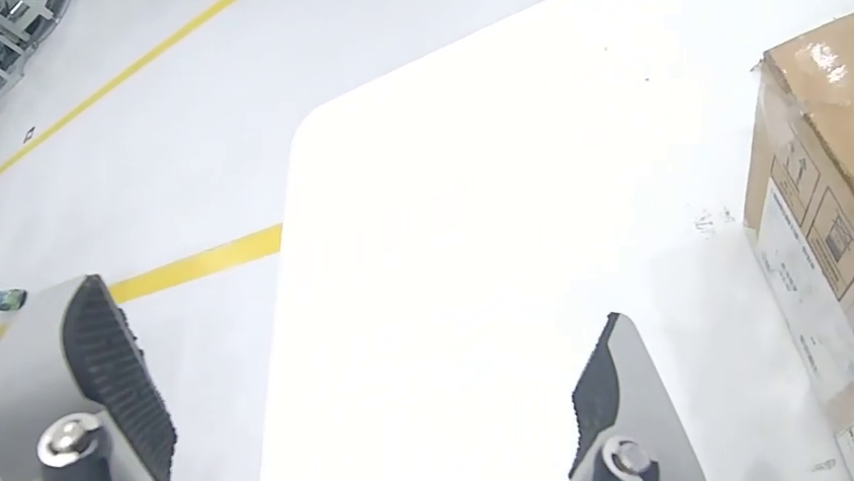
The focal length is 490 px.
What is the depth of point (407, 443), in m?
0.40
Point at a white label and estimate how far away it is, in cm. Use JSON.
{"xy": [833, 354], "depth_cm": 22.6}
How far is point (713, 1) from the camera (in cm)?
37.9
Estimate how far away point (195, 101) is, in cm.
207.0
